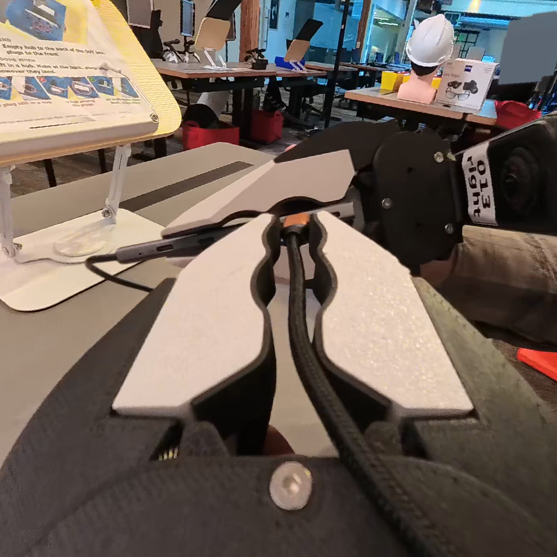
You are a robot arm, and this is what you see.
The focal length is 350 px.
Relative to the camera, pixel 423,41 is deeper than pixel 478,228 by 122.8 centimeters.
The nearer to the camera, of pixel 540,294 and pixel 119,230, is pixel 540,294.
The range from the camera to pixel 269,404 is 31.4 centimeters.
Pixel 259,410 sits 8.0 centimeters from the camera.
